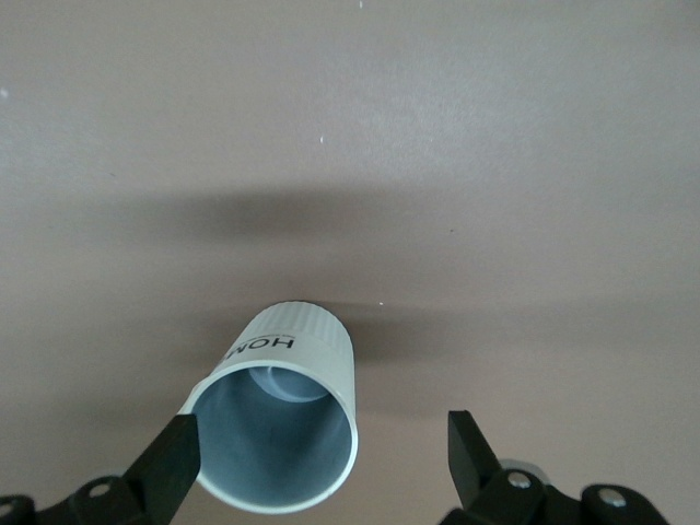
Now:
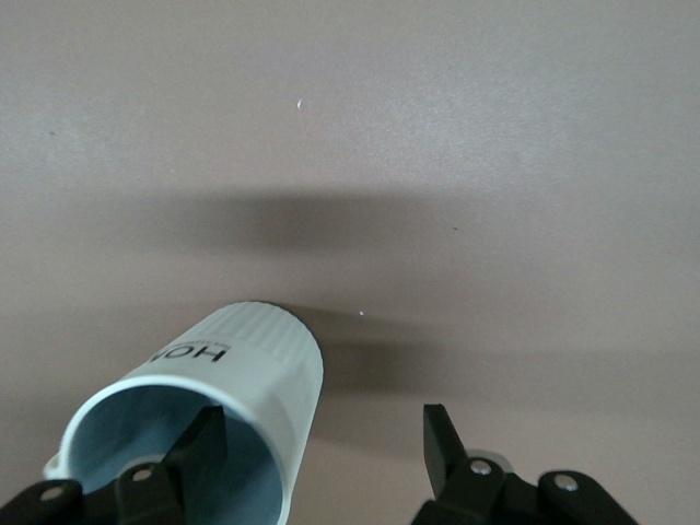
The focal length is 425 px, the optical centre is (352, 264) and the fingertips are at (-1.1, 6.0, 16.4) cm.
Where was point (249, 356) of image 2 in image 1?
[310, 342]
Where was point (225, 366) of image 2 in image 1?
[299, 352]
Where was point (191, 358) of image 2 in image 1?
[271, 347]
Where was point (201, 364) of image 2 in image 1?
[282, 351]
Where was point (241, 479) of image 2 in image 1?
[307, 438]
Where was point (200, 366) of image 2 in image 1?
[282, 352]
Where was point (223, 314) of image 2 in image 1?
[274, 312]
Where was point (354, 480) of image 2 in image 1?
[384, 440]
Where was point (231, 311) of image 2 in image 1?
[279, 309]
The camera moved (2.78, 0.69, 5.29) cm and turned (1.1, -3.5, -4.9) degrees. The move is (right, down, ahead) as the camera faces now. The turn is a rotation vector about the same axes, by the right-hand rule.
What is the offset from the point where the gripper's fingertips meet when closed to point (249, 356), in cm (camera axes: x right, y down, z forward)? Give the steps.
Same point in image 1: (310, 342)
Lens distortion: small
With the camera's turn undone = (310, 342) rotated by (-1.1, 3.5, 4.9) degrees = (329, 347)
Shift in x = 329 - 249 = 80 px
Pixels from centre = 329 - 352 = -23 px
Depth = (focal length · move right - pixels from centre · move ahead) / shift = (425 · 2.78 - (-23) · 5.29) / 80 = (1181.5 - (-121.67)) / 80 = 1303.17 / 80 = 16.3 cm
Right of the camera = (x - centre x) · depth / focal length = (249 - 352) · 16.3 / 425 = -4.0 cm
Down from the camera = (y - centre y) · depth / focal length = (356 - 264) · 16.3 / 425 = 3.5 cm
Offset = (right, down, depth) - fingertips = (-4.0, 3.5, 16.3) - (-1.1, 6.0, 16.4) = (-2.9, -2.5, -0.1) cm
If I closed now, would that point be between the fingertips? no
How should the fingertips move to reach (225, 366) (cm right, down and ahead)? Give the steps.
Same point in image 1: (299, 352)
Lens distortion: small
With the camera's turn undone = (299, 352) rotated by (-1.1, 3.5, 4.9) degrees = (317, 356)
Shift in x = 317 - 225 = 92 px
Pixels from centre = 317 - 352 = -35 px
Depth = (focal length · move right - pixels from centre · move ahead) / shift = (425 · 2.78 - (-35) · 5.29) / 92 = (1181.5 - (-185.15)) / 92 = 1366.65 / 92 = 14.9 cm
Right of the camera = (x - centre x) · depth / focal length = (225 - 352) · 14.9 / 425 = -4.5 cm
Down from the camera = (y - centre y) · depth / focal length = (366 - 264) · 14.9 / 425 = 3.6 cm
Offset = (right, down, depth) - fingertips = (-4.5, 3.6, 14.9) - (-1.1, 6.0, 16.4) = (-3.4, -2.4, -1.5) cm
If I closed now, would that point be between the fingertips? no
